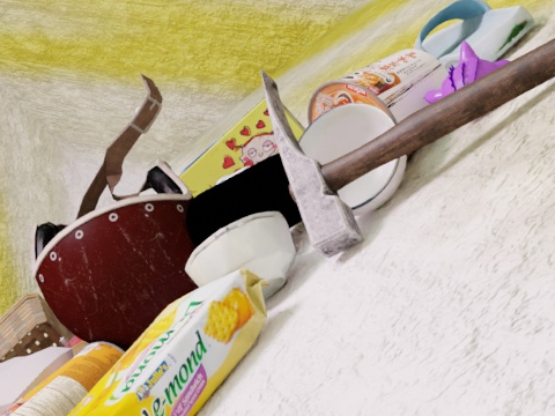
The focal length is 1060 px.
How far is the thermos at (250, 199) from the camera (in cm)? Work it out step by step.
Opposite edges: (186, 224), (289, 189)
Actual size across the line of sight ≈ 12.7 cm
Size in the image = √((289 - 186)² + (224 - 189)²) = 109 px
Distance = focal length · actual size / size in the image = 1060 · 12.7 / 109 = 123.5 cm
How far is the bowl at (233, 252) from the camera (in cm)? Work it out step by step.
Opposite edges: (189, 256), (296, 256)
Actual size across the line of sight ≈ 10.9 cm
Size in the image = 296 - 189 = 107 px
Distance = focal length · actual size / size in the image = 1060 · 10.9 / 107 = 108.0 cm
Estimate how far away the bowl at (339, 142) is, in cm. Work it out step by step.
Opposite edges: (326, 111), (392, 196)
Actual size across the line of sight ≈ 10.8 cm
Size in the image = √((392 - 326)² + (196 - 111)²) = 108 px
Distance = focal length · actual size / size in the image = 1060 · 10.8 / 108 = 106.0 cm
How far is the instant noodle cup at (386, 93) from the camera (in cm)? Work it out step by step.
Opposite edges: (301, 137), (446, 75)
Actual size across the line of sight ≈ 17.0 cm
Size in the image = √((446 - 301)² + (137 - 75)²) = 158 px
Distance = focal length · actual size / size in the image = 1060 · 17.0 / 158 = 114.1 cm
